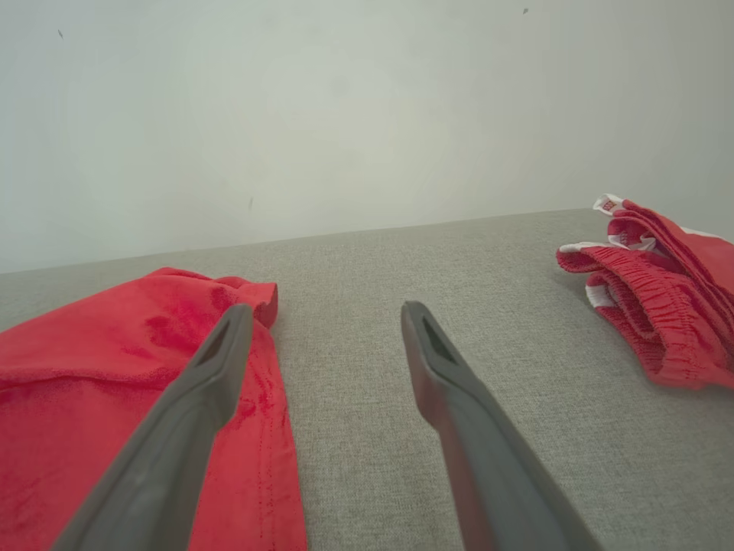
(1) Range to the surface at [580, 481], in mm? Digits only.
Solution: 165
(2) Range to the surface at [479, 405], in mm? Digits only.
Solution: 75
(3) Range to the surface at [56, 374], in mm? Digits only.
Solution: 157
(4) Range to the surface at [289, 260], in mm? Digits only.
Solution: 368
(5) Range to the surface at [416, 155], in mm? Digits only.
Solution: 556
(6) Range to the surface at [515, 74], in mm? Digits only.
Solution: 517
